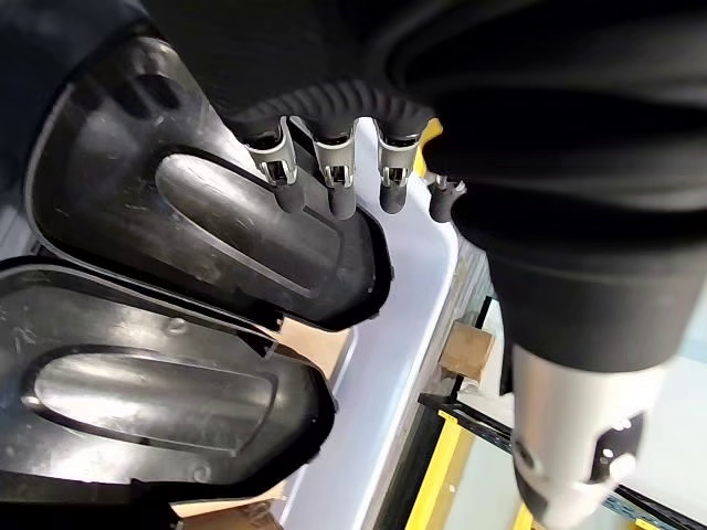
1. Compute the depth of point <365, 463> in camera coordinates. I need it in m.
0.413 m
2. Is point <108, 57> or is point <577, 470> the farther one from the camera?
point <108, 57>
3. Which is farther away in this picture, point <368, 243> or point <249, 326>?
point <368, 243>
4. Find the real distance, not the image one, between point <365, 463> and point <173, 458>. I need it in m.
0.225 m
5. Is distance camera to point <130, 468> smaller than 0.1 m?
no
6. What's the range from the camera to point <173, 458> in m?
0.264 m
